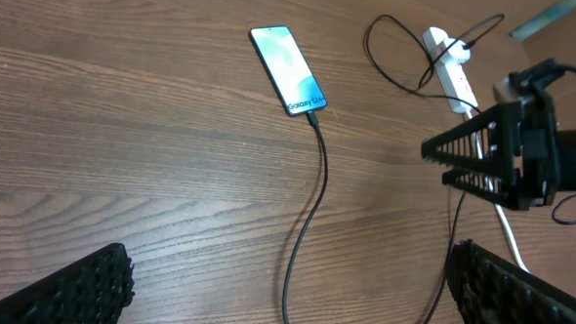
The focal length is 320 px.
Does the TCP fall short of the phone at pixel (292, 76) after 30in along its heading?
no
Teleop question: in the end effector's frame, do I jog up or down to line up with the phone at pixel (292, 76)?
down
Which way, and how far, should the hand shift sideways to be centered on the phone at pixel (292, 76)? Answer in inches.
right 0.6
